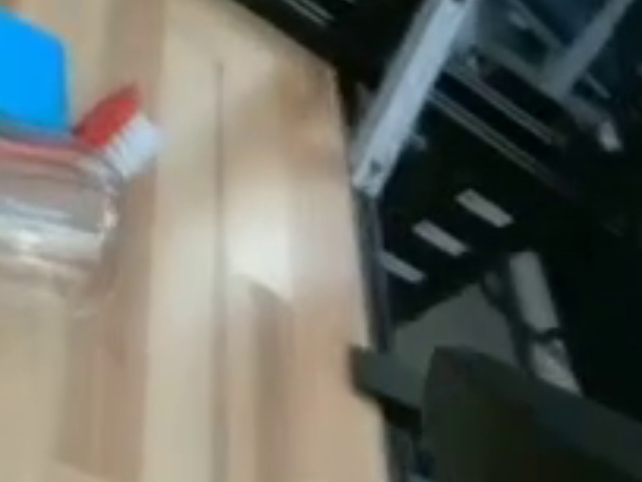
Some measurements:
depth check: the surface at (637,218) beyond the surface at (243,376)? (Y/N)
Y
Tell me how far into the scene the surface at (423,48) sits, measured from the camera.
About 656 mm.
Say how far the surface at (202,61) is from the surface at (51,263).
Approximately 216 mm.
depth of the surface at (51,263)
The depth is 416 mm.
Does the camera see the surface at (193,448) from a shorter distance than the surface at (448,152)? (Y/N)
Y
